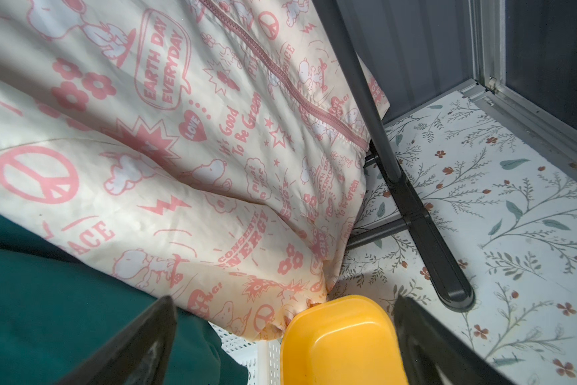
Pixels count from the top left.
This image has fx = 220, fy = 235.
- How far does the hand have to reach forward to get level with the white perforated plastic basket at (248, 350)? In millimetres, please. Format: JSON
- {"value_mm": 176}
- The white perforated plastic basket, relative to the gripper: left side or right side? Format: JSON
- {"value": "left"}
